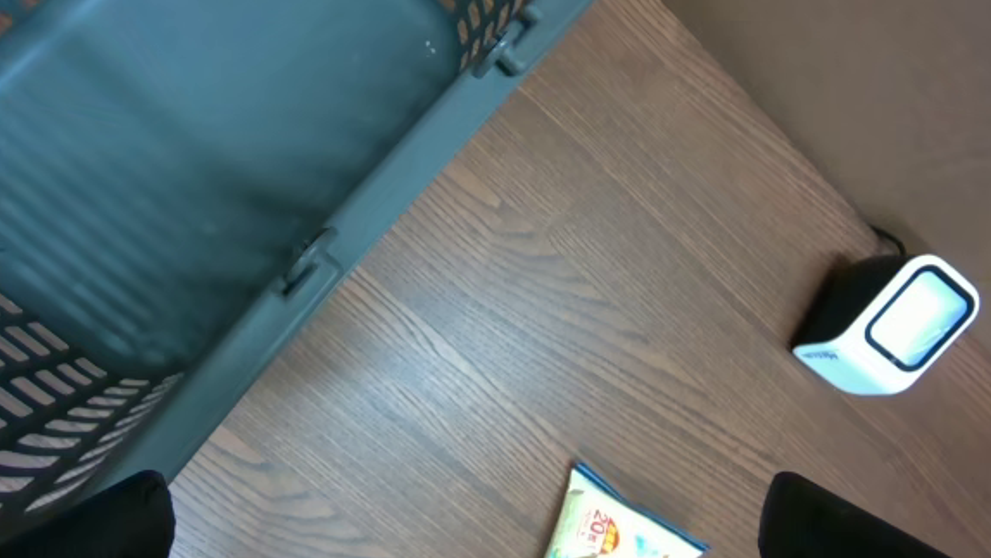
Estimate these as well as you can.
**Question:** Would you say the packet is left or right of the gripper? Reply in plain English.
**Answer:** To grasp the packet, the jaws have to slide right.

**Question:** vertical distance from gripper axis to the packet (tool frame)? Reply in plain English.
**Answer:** The gripper's vertical error to the packet, expressed in its own frame, is 32.7 centimeters down.

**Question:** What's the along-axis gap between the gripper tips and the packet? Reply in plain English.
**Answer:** Along the tool axis, the packet sits beyond the tool tip by 26.5 centimeters.

